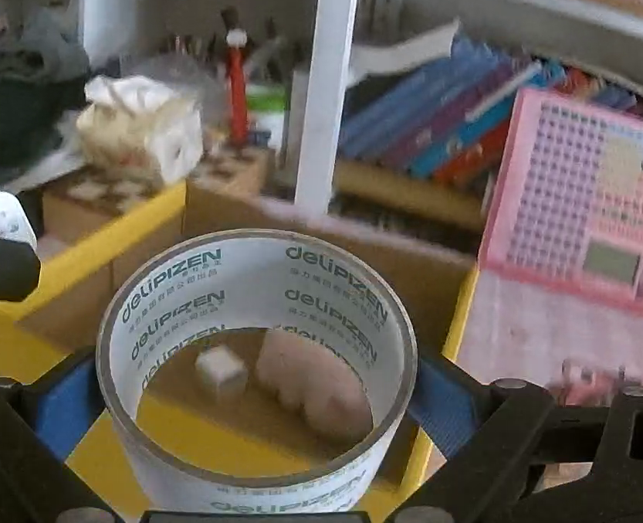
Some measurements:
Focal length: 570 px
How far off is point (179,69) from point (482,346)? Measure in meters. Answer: About 0.526m
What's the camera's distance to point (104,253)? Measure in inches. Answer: About 14.3in
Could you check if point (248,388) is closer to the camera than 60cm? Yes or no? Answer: Yes
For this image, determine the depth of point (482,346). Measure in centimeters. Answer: About 51.9cm
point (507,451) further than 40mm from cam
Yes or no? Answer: Yes
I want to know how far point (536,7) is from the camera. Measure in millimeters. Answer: About 753mm
